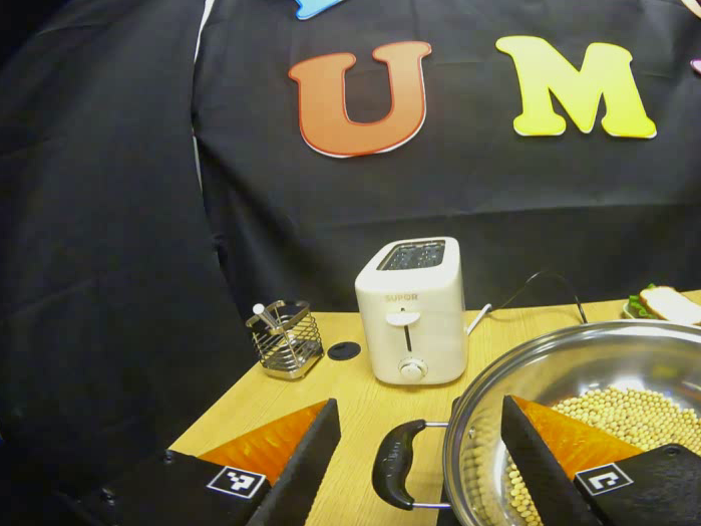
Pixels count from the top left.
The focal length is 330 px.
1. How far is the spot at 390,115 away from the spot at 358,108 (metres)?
0.069
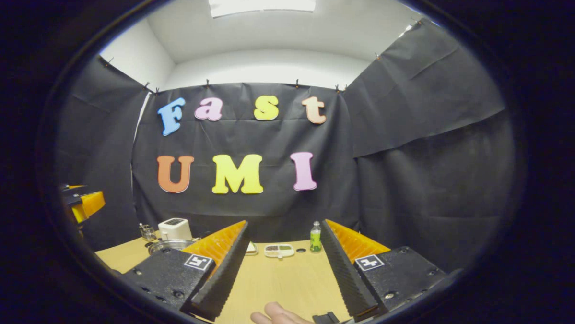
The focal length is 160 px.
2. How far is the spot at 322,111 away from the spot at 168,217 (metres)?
1.545
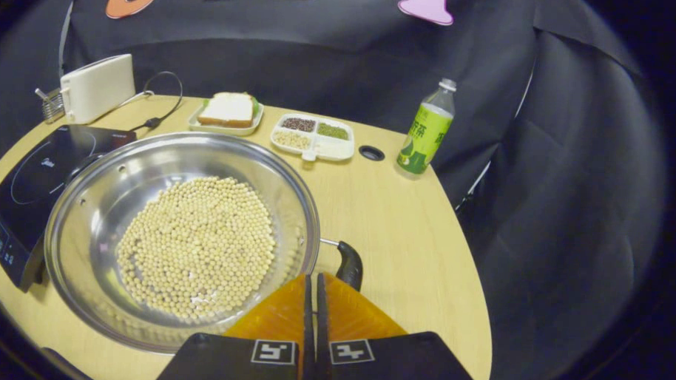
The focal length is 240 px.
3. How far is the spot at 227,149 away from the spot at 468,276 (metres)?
0.370
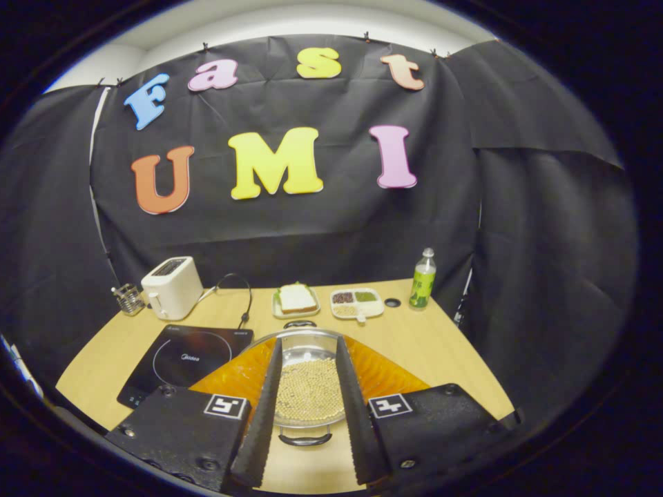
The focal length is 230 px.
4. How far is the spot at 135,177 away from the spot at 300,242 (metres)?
0.788
